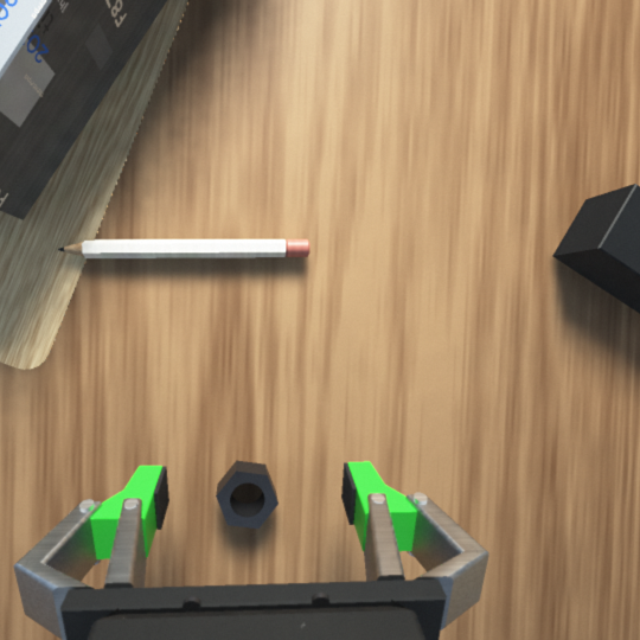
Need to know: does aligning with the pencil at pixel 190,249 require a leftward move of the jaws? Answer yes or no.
Yes
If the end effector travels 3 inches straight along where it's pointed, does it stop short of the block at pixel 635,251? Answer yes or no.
No
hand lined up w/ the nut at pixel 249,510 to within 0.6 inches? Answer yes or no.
No
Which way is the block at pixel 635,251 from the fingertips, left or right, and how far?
Probably 6.9 inches to the right.
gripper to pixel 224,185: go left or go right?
Going by the photo, left.
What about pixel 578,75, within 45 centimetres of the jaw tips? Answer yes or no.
Yes
